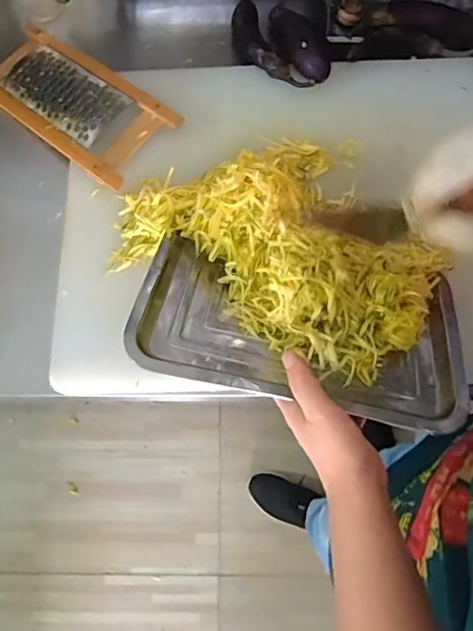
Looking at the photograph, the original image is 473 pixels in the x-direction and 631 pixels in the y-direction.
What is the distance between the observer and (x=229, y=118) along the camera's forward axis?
574mm

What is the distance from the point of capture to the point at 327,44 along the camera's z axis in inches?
22.30

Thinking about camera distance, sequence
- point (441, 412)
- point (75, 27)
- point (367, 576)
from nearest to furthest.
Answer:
point (367, 576) < point (441, 412) < point (75, 27)

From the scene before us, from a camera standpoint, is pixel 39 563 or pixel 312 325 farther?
pixel 39 563

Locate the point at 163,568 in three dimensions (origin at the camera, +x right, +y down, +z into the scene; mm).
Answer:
(-180, 609, 1239)

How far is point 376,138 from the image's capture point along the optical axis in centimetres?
57.1

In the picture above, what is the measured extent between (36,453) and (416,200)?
1265mm

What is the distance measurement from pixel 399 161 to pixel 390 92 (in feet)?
0.325

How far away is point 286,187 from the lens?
0.491 metres

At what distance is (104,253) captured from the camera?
53.4cm

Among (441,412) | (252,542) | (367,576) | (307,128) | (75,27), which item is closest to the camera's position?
(367,576)

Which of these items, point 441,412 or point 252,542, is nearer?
point 441,412

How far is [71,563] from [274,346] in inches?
41.94

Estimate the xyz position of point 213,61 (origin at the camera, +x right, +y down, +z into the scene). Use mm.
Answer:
(-37, -407, 719)

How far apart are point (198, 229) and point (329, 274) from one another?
145 mm

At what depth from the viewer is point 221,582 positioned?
1.218 m

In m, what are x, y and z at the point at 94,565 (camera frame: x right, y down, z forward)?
(-0.351, 0.607, 1.241)

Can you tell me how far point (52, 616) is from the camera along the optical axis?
3.981ft

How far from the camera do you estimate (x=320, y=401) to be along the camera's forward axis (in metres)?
0.377

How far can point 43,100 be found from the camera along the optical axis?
567mm

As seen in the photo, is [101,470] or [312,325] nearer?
[312,325]

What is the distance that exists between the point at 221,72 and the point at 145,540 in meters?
1.113

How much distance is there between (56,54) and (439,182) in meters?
0.542
